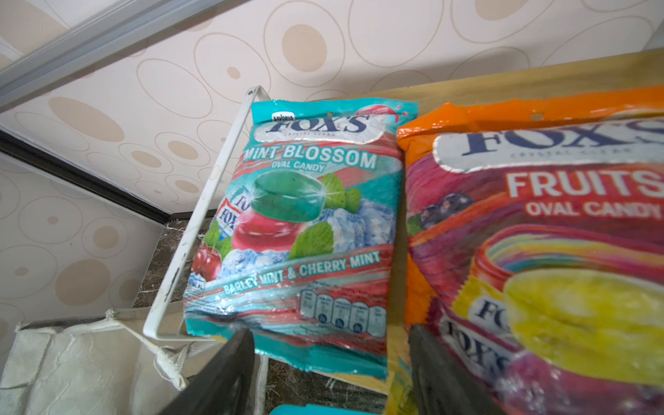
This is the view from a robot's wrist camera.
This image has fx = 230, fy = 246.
Query: Tell me the distance from the viewpoint to the surface at (69,112).
[a] 89.7 centimetres
[b] 42.2 centimetres
[c] 19.8 centimetres
Result: [b] 42.2 centimetres
Query: If you measured from the camera, would the surface at (413,353) or the surface at (391,214) be closer?
[a] the surface at (391,214)
[b] the surface at (413,353)
Result: [b] the surface at (413,353)
Query: Is the surface at (575,75) nearer to the camera than the surface at (433,218), or the other way round?
[a] the surface at (575,75)
[b] the surface at (433,218)
Result: [b] the surface at (433,218)
Query: Give me the depth of the surface at (392,117).
[a] 15.7 centimetres
[b] 26.0 centimetres
Result: [a] 15.7 centimetres
